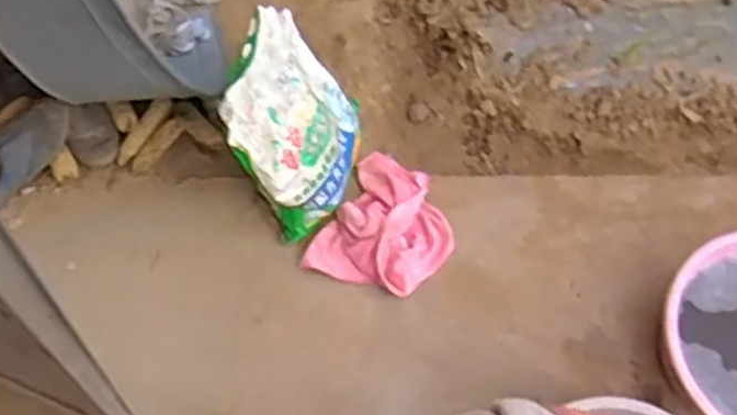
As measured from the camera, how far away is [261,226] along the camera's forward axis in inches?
59.81

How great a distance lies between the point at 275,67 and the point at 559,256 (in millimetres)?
633

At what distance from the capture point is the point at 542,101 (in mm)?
1732

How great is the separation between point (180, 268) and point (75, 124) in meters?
0.320

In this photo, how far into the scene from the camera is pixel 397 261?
1.505 meters

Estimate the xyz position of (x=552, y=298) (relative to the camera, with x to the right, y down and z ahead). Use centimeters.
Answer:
(32.6, 16.5, 155.4)

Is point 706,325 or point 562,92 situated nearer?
point 706,325

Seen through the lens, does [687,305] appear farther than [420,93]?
No

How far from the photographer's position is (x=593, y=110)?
1.738 metres

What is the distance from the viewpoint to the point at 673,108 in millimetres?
1769

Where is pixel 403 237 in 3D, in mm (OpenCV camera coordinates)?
(59, 55, 1525)

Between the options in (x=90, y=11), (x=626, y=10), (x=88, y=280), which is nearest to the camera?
(x=90, y=11)

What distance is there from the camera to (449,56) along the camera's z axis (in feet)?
5.656

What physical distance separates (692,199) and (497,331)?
18.95 inches

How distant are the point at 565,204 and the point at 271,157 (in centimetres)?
58.7

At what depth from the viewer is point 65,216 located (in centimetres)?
145.7

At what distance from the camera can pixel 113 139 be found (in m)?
1.497

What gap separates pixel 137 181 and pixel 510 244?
0.697 m

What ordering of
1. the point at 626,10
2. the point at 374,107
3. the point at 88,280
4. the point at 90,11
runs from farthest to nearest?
the point at 626,10 → the point at 374,107 → the point at 88,280 → the point at 90,11

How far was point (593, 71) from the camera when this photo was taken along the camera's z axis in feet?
5.784

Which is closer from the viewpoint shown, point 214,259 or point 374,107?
point 214,259

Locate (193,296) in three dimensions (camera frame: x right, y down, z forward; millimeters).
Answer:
(-309, 157, 1448)

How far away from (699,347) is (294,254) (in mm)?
694
